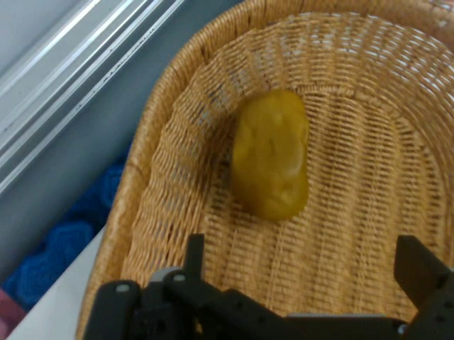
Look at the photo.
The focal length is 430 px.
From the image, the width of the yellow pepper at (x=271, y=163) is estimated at 49 mm.
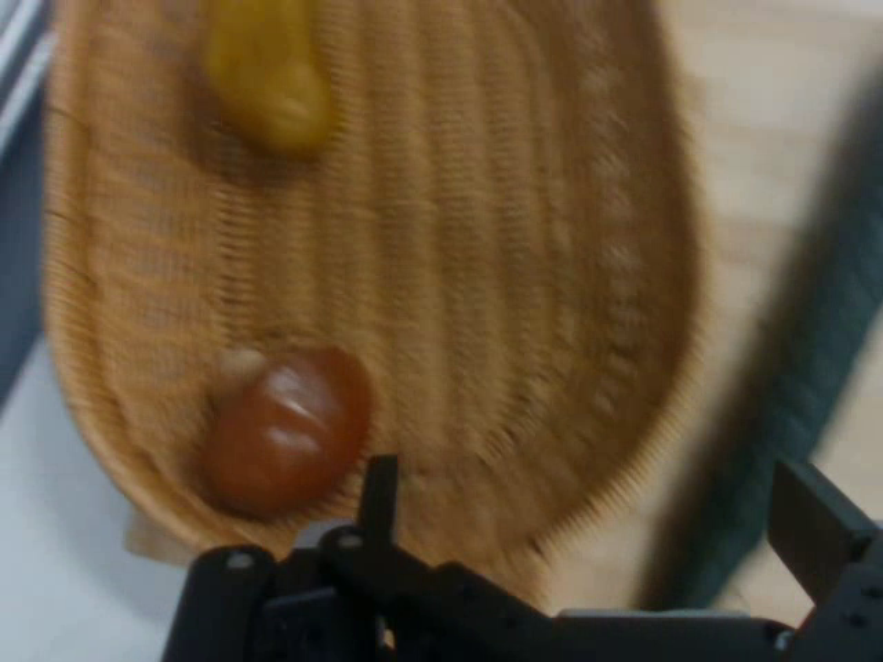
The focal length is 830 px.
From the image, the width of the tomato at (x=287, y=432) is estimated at 59 mm.
